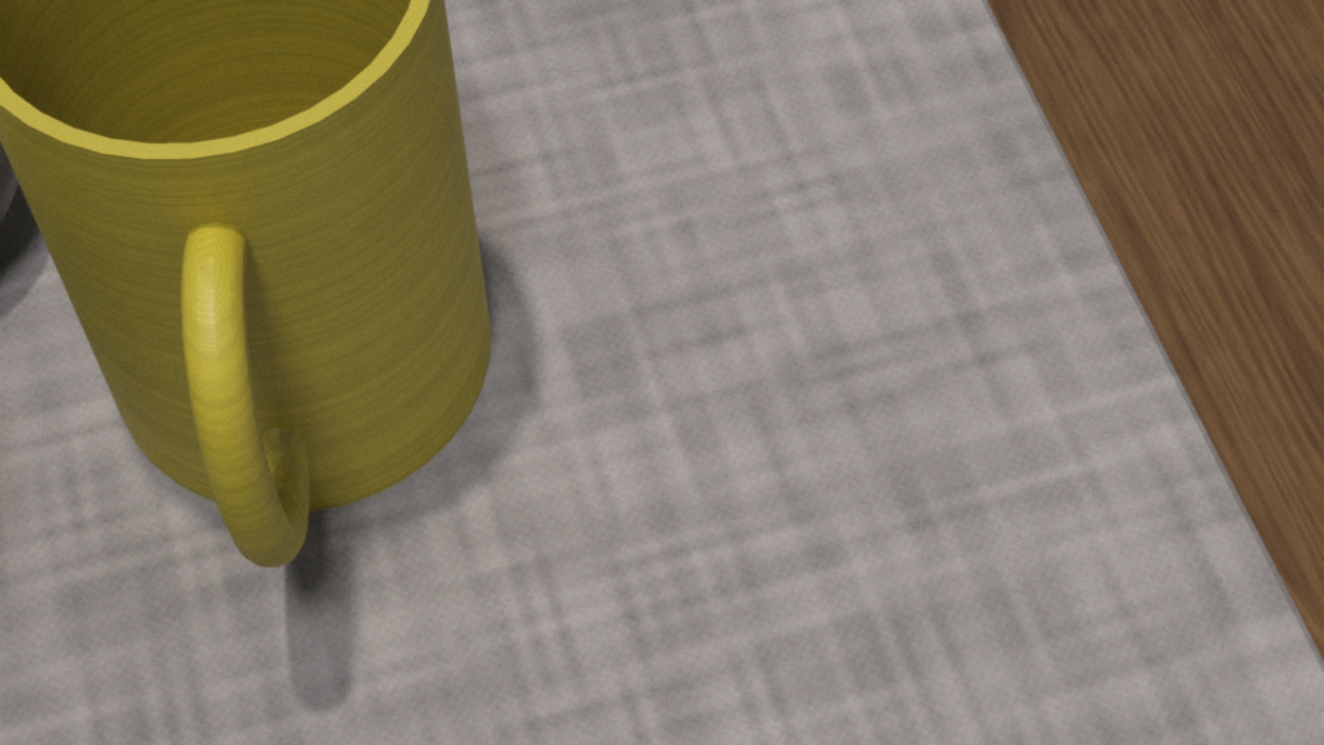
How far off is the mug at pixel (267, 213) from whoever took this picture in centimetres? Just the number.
33.9
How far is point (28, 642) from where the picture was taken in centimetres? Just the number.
40.6
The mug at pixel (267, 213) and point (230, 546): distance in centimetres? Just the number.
10.1
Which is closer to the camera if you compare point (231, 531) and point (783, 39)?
point (231, 531)
